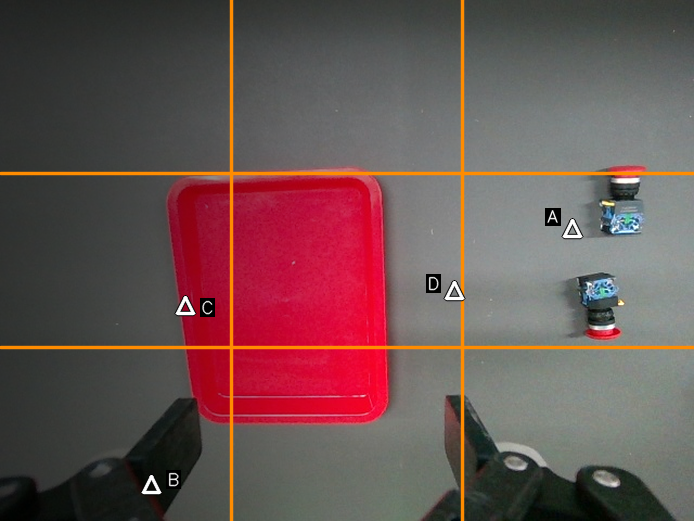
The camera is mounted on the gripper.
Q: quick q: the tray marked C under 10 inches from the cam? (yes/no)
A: no
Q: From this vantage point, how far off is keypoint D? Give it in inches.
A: 21.4 inches
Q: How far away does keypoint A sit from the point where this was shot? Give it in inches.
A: 20.4 inches
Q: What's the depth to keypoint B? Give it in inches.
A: 4.6 inches
